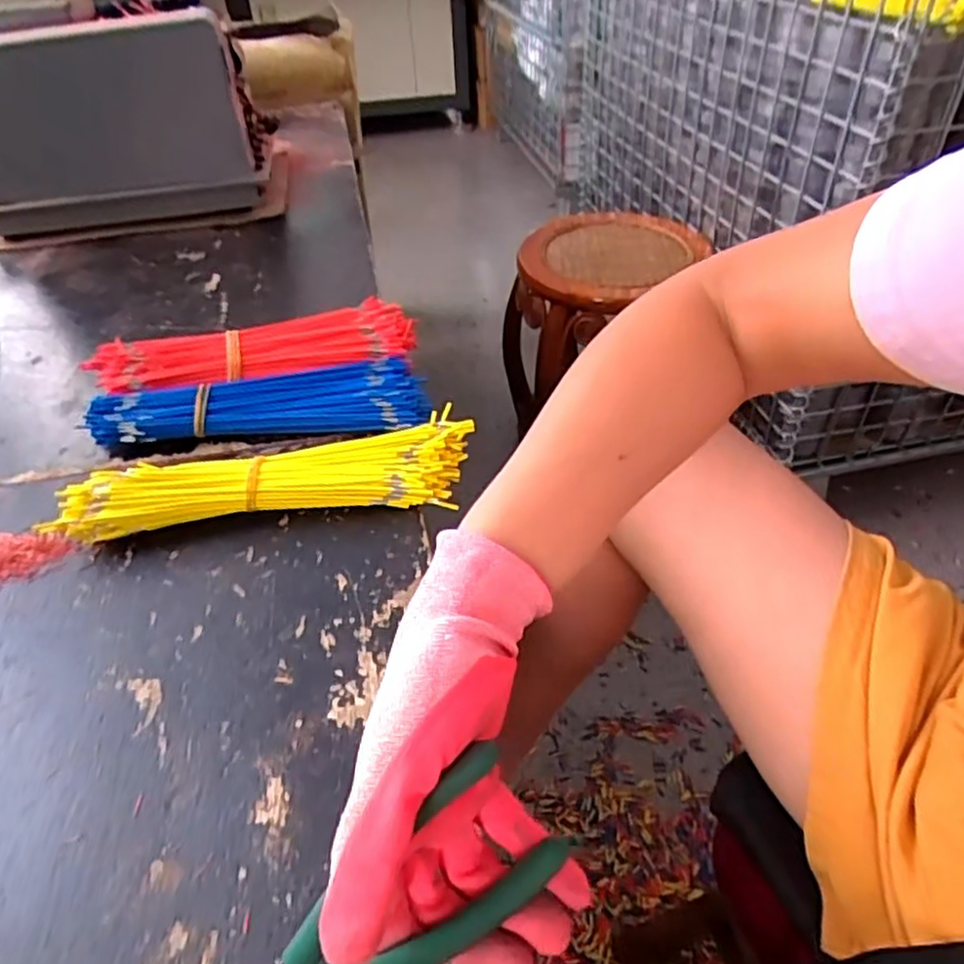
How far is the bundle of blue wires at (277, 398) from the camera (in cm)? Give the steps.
Edge pixels: (88, 433), (425, 390)
True size ≈ 26.3 cm
Size in the image = √((425 - 88)² + (433 - 390)²) = 340 px
Focal length ≈ 690 px
Distance from the camera = focal length · true size / size in the image = 690 · 26.3 / 340 = 53.4 cm
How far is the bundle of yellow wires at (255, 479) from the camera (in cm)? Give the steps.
Edge pixels: (58, 493), (466, 454)
True size ≈ 28.1 cm
Size in the image = √((466 - 58)² + (493 - 454)²) = 410 px
Distance from the camera = focal length · true size / size in the image = 690 · 28.1 / 410 = 47.3 cm
